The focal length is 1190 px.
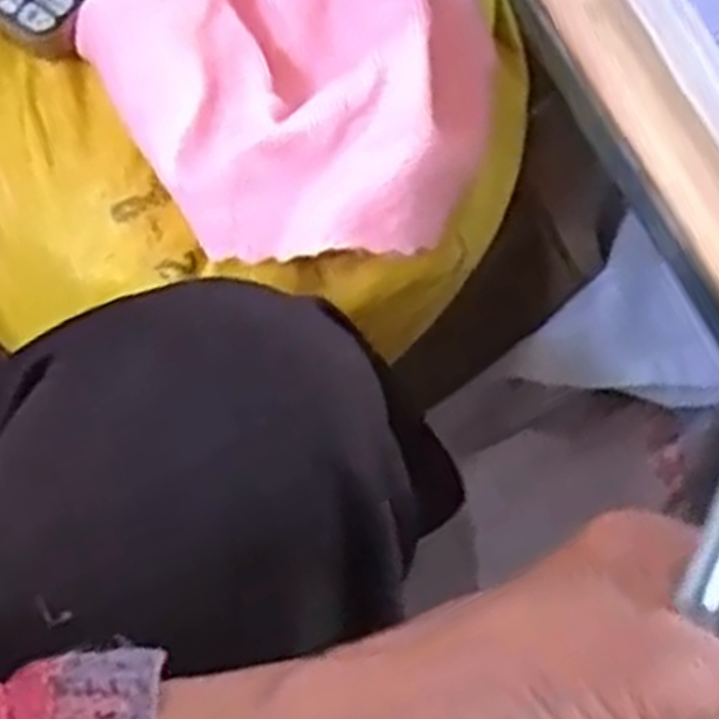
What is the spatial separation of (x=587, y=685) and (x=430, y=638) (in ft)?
0.13

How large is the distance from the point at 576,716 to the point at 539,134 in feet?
1.20

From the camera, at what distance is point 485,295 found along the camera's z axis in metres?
0.56

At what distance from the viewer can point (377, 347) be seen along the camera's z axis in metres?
0.51

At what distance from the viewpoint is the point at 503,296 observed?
56.7cm

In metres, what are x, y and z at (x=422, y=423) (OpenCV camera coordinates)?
(0.031, 0.032, 0.601)

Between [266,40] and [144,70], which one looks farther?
[266,40]

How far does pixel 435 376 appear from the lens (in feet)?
1.93

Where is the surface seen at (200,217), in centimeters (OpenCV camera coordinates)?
(-5.8, -5.2, 42.6)

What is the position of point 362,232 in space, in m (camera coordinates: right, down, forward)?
(0.001, -0.046, 0.431)

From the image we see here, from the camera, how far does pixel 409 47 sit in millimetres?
424

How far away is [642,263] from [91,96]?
25.1cm

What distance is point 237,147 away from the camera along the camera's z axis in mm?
421

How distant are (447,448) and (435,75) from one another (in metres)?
0.23

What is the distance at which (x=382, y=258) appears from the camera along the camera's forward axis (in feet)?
1.51

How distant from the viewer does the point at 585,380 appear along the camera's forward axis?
0.53 m

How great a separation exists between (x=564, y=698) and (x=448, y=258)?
24.6 cm

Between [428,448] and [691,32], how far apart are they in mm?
271

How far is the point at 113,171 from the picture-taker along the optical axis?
1.453 ft
